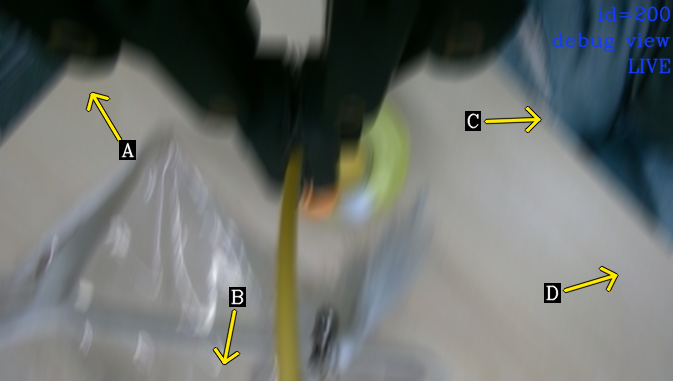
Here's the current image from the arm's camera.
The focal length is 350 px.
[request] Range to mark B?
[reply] 30.7 cm
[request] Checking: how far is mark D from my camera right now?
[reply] 28.9 cm
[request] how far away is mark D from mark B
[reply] 34.6 cm
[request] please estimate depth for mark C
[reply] 28.3 cm
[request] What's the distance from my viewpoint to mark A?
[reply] 29.8 cm
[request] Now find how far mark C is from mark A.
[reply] 38.0 cm
